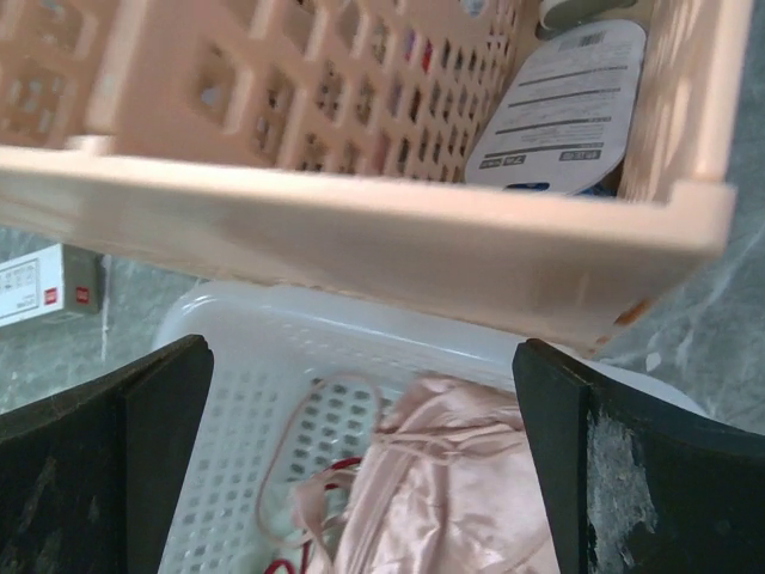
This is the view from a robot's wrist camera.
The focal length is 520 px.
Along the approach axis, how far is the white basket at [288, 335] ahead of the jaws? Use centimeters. About 8.6 centimeters.
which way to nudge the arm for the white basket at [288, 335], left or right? Left.
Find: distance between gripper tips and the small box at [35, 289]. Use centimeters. About 37.5 centimeters.
